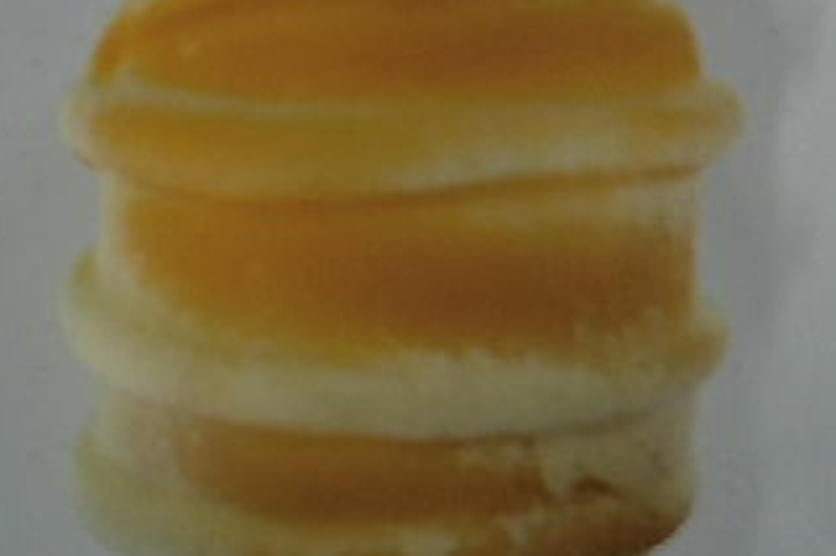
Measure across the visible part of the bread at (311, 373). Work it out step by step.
True span ~ 5.6 cm
Endpoints: (91, 368), (704, 384)
Span in pixels = sqrt((704 - 91)**2 + (384 - 368)**2) = 613 px
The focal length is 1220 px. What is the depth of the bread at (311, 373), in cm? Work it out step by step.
Depth = focal length * true span / span in pixels = 1220 * 5.6 / 613 = 11.1 cm
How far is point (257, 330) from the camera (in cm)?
10.3
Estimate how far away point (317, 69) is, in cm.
10.3
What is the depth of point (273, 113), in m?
0.10
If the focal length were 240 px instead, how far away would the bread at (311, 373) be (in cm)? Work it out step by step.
Depth = focal length * true span / span in pixels = 240 * 5.6 / 613 = 2.2 cm
